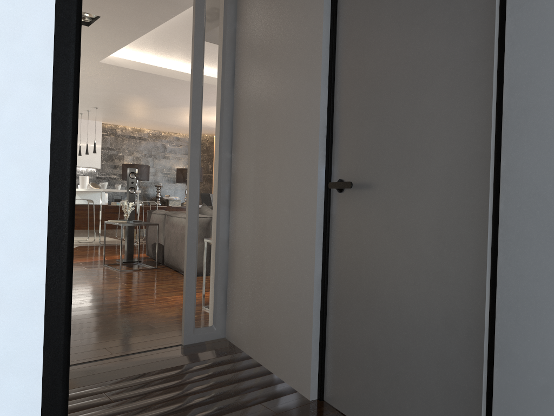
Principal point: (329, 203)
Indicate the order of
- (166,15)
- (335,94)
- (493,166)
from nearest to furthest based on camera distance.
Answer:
(493,166) → (335,94) → (166,15)

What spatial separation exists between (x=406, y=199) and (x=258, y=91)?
1362 mm

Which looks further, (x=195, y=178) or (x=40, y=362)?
(x=195, y=178)

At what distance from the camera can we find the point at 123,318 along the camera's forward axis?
3444 millimetres

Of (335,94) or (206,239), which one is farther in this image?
(206,239)

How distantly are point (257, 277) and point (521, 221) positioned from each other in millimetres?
1853

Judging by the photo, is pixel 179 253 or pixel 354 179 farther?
pixel 179 253

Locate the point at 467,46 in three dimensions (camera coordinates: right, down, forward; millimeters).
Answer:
(435, -491, 1495)

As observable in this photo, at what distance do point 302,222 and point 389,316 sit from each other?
0.67m

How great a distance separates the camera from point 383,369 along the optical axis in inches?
70.5

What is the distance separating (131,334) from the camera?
3.06 m

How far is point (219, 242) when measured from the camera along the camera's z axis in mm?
3019

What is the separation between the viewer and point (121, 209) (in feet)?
34.3

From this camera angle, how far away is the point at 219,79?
301 centimetres

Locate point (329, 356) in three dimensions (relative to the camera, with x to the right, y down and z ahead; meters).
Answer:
(0.00, 0.68, 2.11)

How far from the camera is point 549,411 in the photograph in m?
0.98

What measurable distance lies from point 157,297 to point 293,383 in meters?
2.39

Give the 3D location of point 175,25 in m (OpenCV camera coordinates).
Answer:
(-1.61, -1.86, 4.97)

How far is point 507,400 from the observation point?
106 centimetres

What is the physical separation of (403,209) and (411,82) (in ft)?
1.50

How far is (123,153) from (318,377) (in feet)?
34.0

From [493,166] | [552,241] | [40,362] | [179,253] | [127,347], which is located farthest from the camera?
[179,253]

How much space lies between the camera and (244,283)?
9.23 ft
